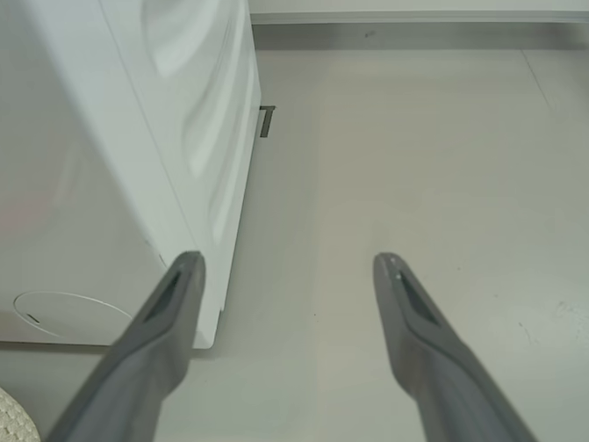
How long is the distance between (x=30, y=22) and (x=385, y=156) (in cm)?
50.2

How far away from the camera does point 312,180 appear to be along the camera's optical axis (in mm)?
584

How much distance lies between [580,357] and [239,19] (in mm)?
512

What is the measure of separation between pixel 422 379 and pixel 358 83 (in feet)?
2.305

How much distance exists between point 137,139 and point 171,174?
0.055 meters

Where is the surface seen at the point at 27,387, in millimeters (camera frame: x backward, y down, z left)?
(-410, 168, 267)

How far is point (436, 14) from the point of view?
2.383 feet

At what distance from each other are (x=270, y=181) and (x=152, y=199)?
0.321m

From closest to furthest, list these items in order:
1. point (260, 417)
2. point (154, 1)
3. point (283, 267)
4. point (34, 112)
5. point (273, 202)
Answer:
point (34, 112) < point (154, 1) < point (260, 417) < point (283, 267) < point (273, 202)

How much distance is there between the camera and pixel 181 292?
8.6 cm

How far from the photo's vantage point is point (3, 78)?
180 millimetres

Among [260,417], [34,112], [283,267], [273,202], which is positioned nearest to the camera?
[34,112]

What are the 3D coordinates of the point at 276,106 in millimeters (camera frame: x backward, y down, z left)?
(-697, -185, 30)

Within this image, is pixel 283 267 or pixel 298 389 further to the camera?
pixel 283 267

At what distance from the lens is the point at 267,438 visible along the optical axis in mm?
373

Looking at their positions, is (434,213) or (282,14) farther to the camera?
(282,14)

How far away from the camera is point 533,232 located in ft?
1.670

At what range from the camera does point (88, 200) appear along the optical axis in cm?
24.0

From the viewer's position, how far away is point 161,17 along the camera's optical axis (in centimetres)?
28.4

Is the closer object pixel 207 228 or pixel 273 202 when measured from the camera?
pixel 207 228

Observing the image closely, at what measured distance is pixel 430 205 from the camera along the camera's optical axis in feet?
1.786

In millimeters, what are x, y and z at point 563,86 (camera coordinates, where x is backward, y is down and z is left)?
(-695, -213, -427)

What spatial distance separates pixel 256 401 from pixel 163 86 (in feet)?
0.936
